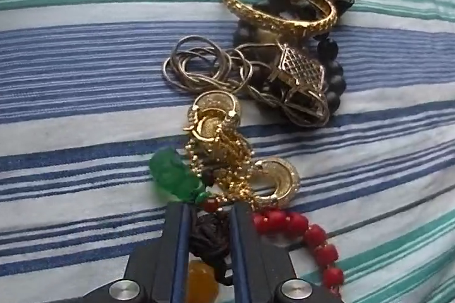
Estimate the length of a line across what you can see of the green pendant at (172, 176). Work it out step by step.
True size ≈ 2.6 cm
Edges: (154, 153), (195, 204)
Size in pixels = sqrt((195 - 154)^2 + (204 - 153)^2) = 65 px
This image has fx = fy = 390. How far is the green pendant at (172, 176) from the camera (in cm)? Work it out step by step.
Distance = focal length * true size / size in pixels = 390 * 2.6 / 65 = 15.6 cm
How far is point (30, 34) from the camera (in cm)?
17.3
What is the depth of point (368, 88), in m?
0.224
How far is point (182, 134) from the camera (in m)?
0.171
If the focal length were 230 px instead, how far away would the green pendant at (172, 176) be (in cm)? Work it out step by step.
Distance = focal length * true size / size in pixels = 230 * 2.6 / 65 = 9.2 cm
